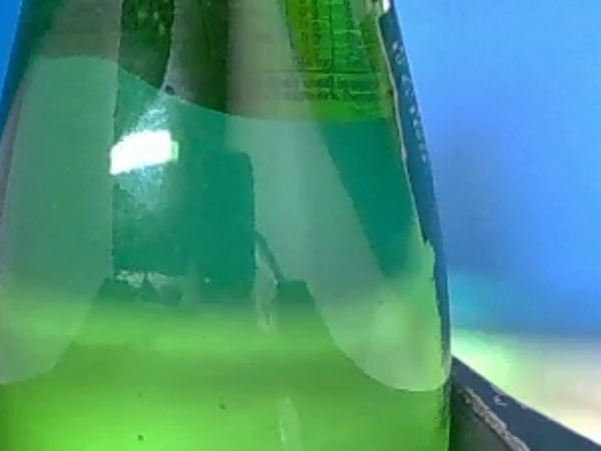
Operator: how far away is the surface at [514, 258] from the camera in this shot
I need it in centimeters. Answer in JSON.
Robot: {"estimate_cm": 18.4}
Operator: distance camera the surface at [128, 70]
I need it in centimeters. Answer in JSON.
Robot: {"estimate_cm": 7.8}
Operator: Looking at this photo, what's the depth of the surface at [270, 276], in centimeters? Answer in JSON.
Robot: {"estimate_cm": 7.9}
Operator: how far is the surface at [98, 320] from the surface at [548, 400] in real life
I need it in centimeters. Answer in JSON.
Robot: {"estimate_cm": 12.4}
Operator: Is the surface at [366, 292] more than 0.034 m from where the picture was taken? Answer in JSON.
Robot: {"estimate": true}
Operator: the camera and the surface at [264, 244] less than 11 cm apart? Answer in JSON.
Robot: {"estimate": true}
